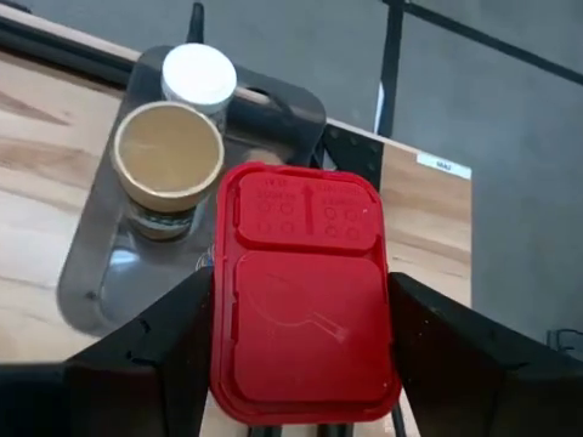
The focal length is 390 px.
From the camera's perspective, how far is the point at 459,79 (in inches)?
73.54

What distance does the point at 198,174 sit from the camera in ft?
0.714

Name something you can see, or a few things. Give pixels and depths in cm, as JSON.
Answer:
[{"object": "red lid", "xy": [301, 285], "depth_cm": 9.6}, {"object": "white-lidded jar", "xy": [198, 74], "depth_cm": 23.9}, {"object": "gold-lidded jar", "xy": [167, 153], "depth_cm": 21.6}, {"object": "grey bin", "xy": [102, 262], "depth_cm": 29.0}]

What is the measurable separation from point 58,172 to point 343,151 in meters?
0.243

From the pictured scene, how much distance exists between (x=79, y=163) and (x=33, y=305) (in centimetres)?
11.4

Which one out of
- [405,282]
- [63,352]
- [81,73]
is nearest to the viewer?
[405,282]

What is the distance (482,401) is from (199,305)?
5.3 centimetres

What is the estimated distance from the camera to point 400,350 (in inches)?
3.66

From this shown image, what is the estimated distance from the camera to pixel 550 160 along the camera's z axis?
1903mm

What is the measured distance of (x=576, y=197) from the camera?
188.4cm

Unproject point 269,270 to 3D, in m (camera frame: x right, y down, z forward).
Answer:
(-0.006, 0.012, 0.095)

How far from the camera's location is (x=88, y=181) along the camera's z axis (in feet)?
1.006

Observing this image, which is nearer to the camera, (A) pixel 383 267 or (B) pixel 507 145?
(A) pixel 383 267

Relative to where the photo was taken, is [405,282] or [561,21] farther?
[561,21]

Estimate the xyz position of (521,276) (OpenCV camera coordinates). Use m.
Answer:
(0.907, 0.229, 1.613)

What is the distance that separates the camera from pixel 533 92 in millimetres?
2025

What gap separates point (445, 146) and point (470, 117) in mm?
242

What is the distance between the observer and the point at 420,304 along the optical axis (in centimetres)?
8.4
